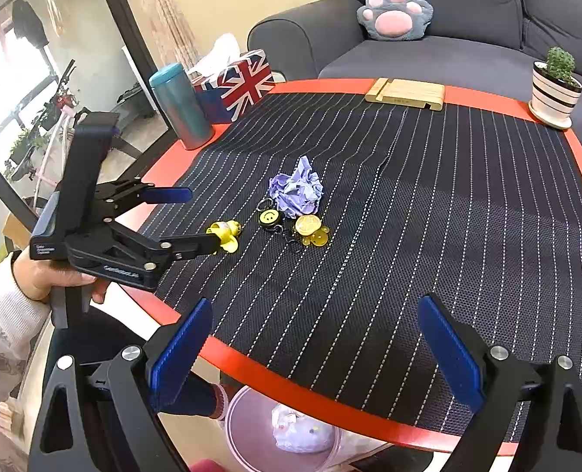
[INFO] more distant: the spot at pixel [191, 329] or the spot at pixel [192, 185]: The spot at pixel [192, 185]
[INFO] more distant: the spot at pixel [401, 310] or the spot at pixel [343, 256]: The spot at pixel [343, 256]
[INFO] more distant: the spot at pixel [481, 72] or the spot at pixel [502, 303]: The spot at pixel [481, 72]
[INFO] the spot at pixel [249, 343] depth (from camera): 8.2 inches
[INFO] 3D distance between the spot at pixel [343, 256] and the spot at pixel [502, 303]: 5.8 inches
